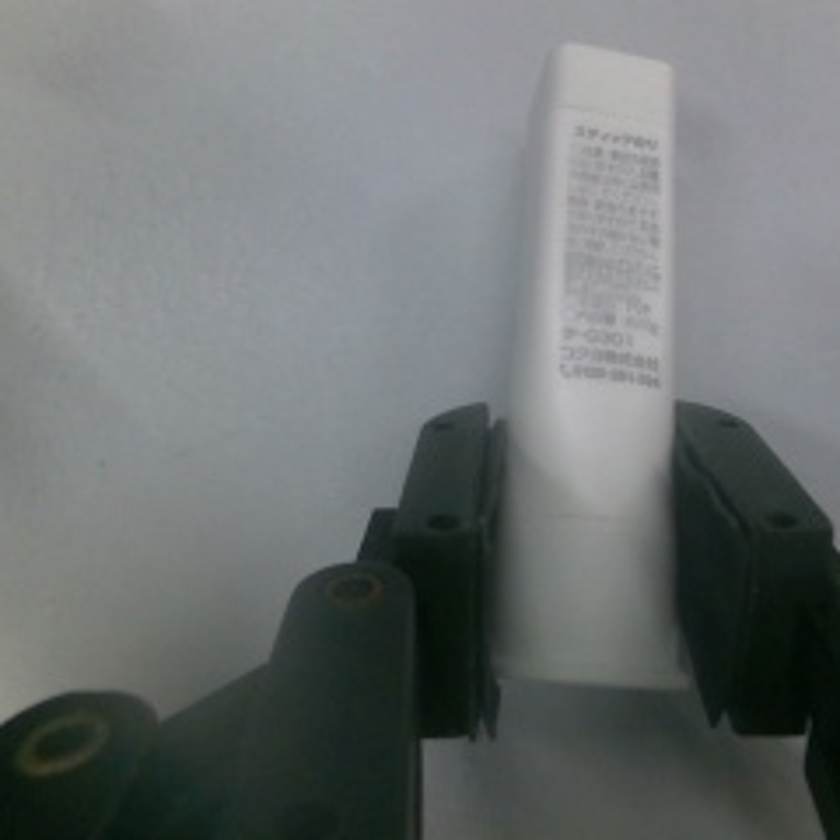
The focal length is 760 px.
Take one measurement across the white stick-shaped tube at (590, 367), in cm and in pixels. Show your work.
Real span: about 1.9 cm
Edge pixels: (516, 367), (670, 367)
Span in the image = 670 - 516 = 154 px
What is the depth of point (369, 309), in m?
0.125
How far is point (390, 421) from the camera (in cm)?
11.9
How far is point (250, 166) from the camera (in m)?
0.135
